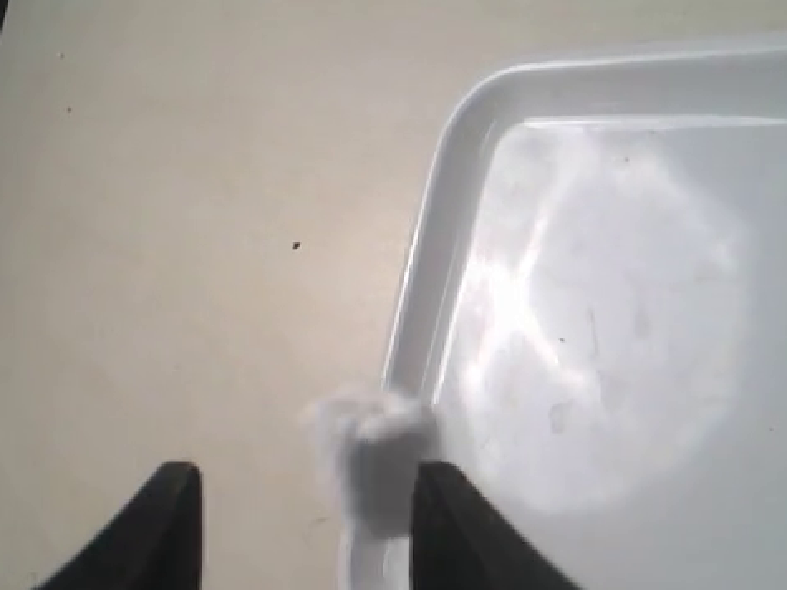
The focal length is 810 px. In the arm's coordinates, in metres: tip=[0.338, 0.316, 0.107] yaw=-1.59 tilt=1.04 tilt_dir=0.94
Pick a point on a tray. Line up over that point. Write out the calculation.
Tray: pixel (618, 330)
Going straight down, the gripper lands at: (719, 498)
Error right in the picture ≈ -0.024 m
Error up in the picture ≈ 0.042 m
Picture right, in the arm's axes = (cos(yaw), sin(yaw)) = (cos(-1.59), sin(-1.59)) = (-0.019, -1.000)
Picture up, in the arm's axes = (-sin(yaw), cos(yaw)) = (1.000, -0.019)
Move = error right × picture right + error up × picture up = -0.024 × (-0.019, -1.000) + 0.042 × (1.000, -0.019) = (0.042, 0.023) m
Goal = tip + move = (0.338, 0.316) + (0.042, 0.023) = (0.380, 0.339) m
Distance to move = √(0.042² + 0.023²) = 0.048 m
Lined up before moving (within 0.02 m)? 0.048 ≥ 0.02, so no
